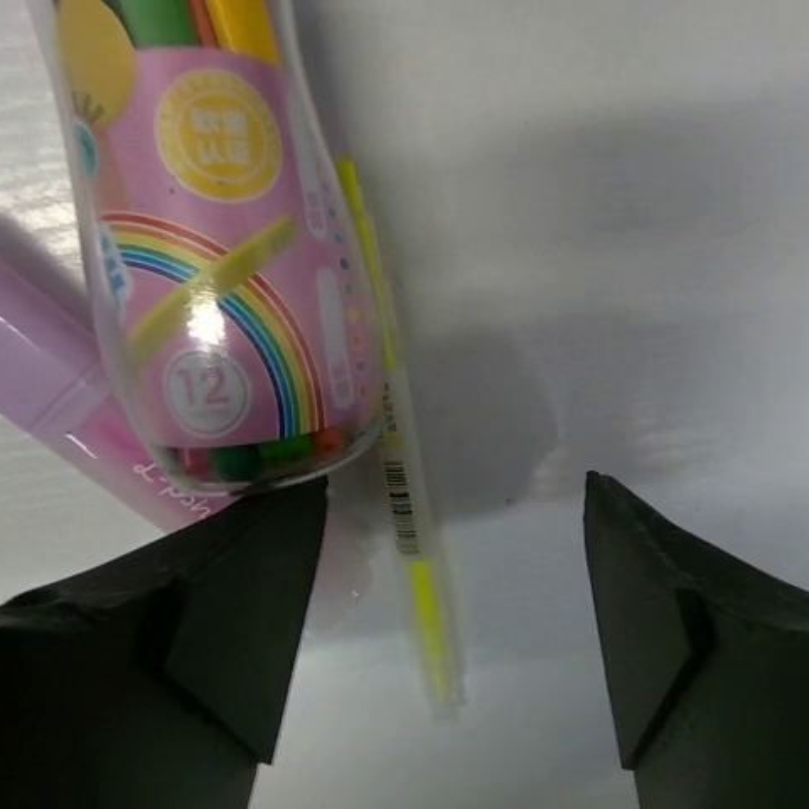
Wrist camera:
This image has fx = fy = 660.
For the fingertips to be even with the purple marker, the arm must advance 0.006 metres.
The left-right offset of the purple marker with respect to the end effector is 0.082 metres left.
